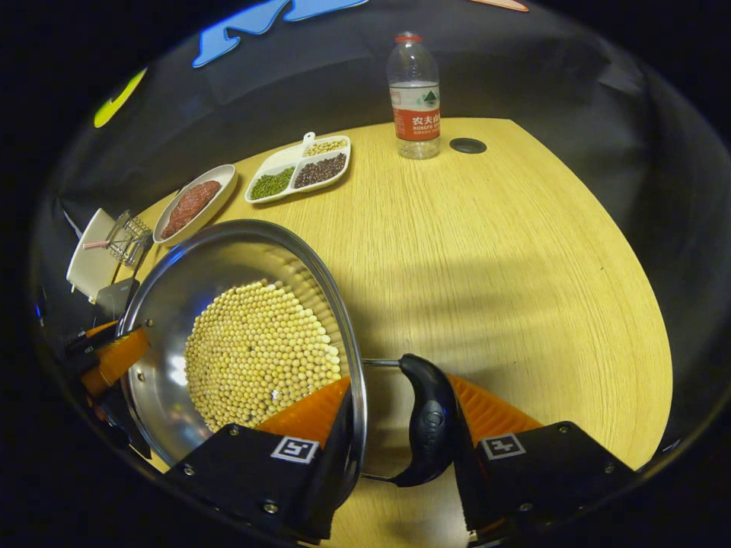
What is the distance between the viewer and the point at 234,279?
223mm

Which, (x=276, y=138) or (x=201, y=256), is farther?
(x=276, y=138)

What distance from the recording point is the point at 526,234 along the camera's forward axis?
208 millimetres

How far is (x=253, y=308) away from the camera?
21.6 cm

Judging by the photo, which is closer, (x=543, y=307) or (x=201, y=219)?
(x=543, y=307)

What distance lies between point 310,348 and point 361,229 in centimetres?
14.7

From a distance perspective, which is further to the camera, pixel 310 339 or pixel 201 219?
pixel 201 219

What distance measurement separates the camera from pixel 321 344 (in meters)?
0.181

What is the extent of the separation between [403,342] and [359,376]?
0.258ft

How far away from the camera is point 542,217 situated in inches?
8.44

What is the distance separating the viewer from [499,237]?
0.701 feet

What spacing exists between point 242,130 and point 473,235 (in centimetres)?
50.7

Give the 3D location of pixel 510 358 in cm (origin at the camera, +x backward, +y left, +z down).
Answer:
(-15.2, -10.9, 7.4)

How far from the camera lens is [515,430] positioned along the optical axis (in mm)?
64

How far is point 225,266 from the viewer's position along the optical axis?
214mm

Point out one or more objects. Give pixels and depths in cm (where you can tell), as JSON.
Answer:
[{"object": "clear plastic water bottle", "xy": [413, 99]}, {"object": "table", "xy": [515, 266], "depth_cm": 19.2}, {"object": "pot", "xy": [209, 259], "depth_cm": 20.7}]

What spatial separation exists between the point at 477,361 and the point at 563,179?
320mm

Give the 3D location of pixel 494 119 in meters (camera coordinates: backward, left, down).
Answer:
(-0.365, -0.260, -0.383)
